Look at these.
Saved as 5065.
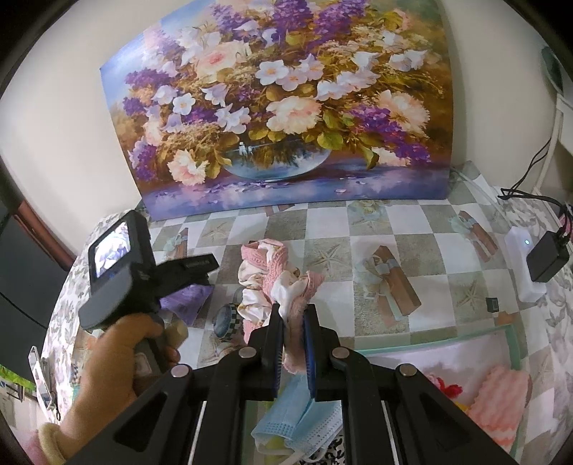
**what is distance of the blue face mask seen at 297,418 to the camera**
It's 0.130 m away.

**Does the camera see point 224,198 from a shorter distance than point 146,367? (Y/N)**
N.

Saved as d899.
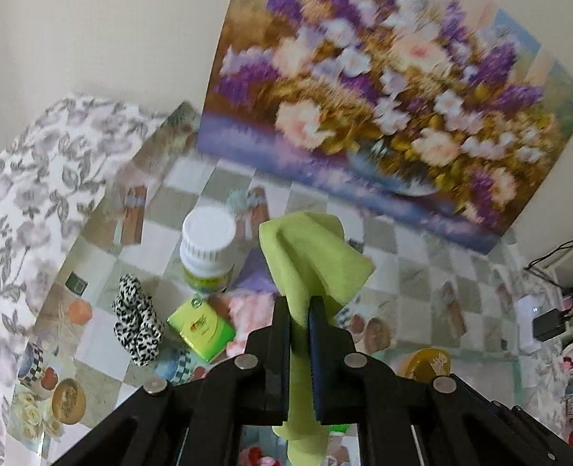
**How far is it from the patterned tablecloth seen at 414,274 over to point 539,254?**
The distance is about 0.502 m.

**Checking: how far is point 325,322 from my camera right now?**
Depth: 0.099 m.

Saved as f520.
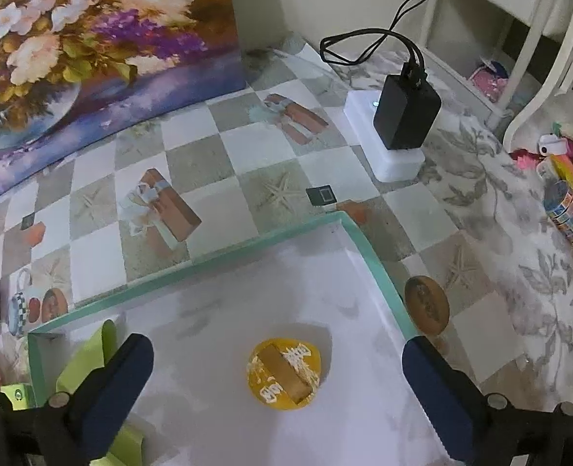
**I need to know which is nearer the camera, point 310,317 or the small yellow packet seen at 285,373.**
the small yellow packet seen at 285,373

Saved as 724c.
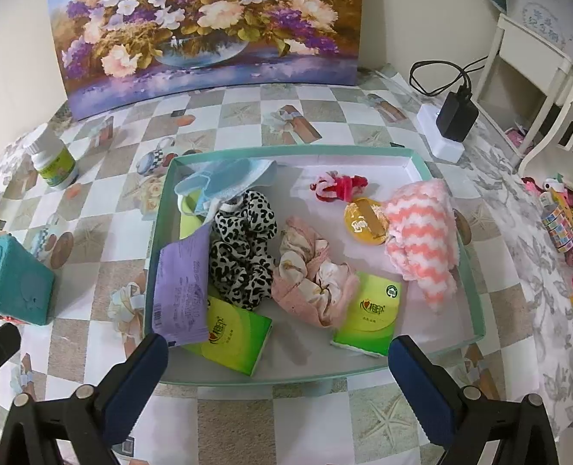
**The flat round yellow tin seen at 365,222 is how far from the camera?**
Roughly 0.247 m.

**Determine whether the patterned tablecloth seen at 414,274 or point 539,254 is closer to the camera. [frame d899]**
The patterned tablecloth seen at 414,274 sits closer.

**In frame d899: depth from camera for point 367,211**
0.472 m or so.

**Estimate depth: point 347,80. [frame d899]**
It's roughly 0.349 m from the lens.

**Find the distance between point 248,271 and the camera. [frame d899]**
Close to 0.340 m.

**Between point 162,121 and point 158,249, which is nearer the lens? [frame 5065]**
Closer: point 162,121

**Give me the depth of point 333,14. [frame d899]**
That's 0.292 m.

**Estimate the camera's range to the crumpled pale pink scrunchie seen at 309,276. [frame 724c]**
About 0.209 m.

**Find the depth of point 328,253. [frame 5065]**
I'd estimate 0.286 m.

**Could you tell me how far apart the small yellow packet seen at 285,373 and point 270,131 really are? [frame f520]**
Close to 0.241 m.

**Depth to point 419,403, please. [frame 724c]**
Somewhere near 0.069 m.

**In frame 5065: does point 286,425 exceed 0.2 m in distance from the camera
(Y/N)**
N.

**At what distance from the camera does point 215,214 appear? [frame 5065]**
About 0.393 m from the camera.

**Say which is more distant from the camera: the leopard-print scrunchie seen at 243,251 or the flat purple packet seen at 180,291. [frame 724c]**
It would be the leopard-print scrunchie.

